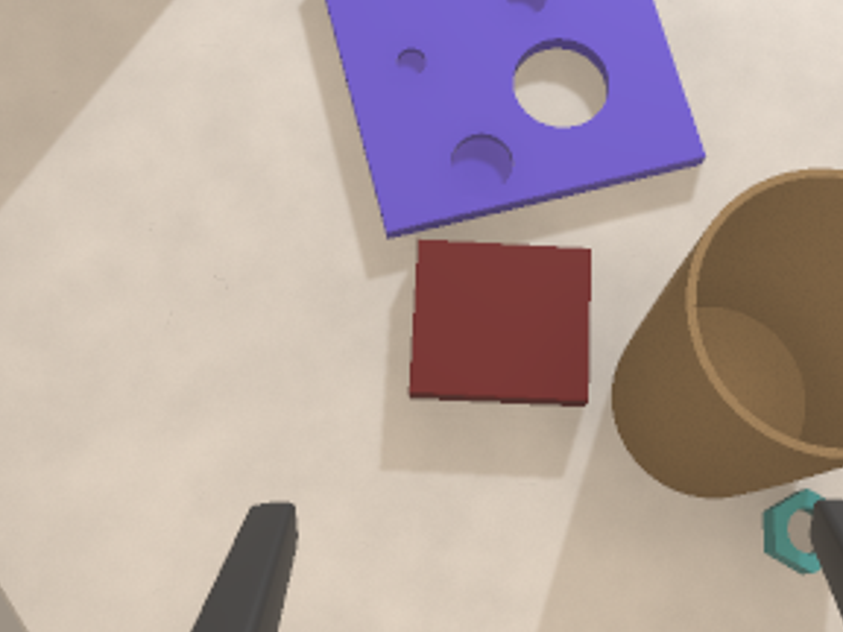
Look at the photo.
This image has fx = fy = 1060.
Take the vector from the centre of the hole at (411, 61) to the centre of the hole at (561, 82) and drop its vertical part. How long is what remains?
5.9 cm

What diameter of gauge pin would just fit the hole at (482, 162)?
2.4 cm

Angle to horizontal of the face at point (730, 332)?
0 degrees

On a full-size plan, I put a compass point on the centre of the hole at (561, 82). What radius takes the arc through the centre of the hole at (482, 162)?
4.6 cm

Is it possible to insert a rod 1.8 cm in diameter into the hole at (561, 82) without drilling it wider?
yes

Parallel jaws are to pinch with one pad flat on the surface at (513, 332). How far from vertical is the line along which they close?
0 degrees

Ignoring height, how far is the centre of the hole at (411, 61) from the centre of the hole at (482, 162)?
5.0 cm

